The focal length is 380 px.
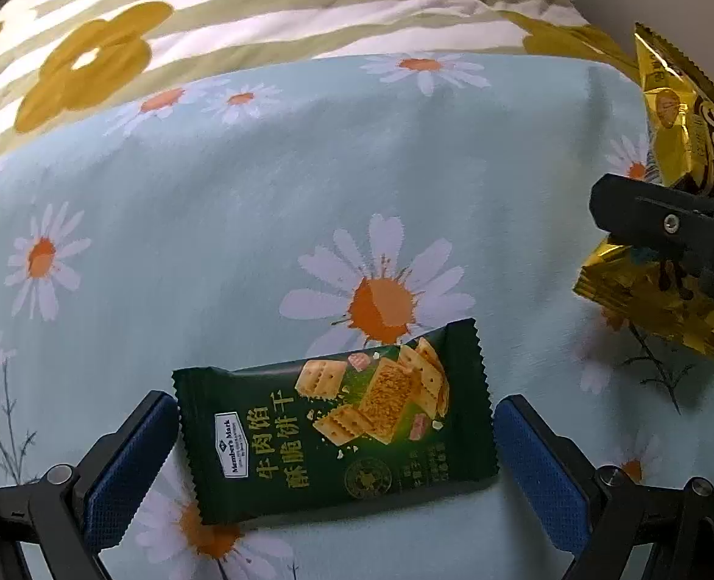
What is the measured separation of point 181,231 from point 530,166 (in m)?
0.140

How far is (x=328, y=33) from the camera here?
1.289 feet

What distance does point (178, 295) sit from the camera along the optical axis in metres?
0.119

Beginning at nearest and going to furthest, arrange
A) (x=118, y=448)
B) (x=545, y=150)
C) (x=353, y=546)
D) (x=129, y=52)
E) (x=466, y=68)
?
(x=118, y=448) → (x=353, y=546) → (x=545, y=150) → (x=466, y=68) → (x=129, y=52)

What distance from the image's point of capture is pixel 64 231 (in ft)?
0.405

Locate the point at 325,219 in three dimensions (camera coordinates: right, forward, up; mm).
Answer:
(-11, 128, 24)

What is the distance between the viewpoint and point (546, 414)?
0.114 m

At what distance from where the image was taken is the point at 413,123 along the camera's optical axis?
14.1cm

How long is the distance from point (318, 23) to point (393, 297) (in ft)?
1.494

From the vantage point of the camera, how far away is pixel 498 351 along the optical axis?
0.388 ft

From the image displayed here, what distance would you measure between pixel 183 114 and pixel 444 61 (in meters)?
0.132

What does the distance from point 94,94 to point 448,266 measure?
20.37 inches

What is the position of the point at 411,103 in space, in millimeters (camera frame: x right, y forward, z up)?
(24, 144, 79)

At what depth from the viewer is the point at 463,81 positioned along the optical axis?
0.152 meters

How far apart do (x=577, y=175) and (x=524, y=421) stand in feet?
0.359

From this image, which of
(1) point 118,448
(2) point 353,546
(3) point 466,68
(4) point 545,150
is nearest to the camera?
(1) point 118,448

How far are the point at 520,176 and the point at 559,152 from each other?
2.9 centimetres

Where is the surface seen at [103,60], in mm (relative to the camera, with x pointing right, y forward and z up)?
(-367, 377, 339)

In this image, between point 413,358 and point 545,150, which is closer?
point 413,358

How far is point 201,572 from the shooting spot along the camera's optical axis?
9.4 centimetres

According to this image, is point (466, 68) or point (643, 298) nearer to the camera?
point (643, 298)

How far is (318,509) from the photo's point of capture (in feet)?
0.339
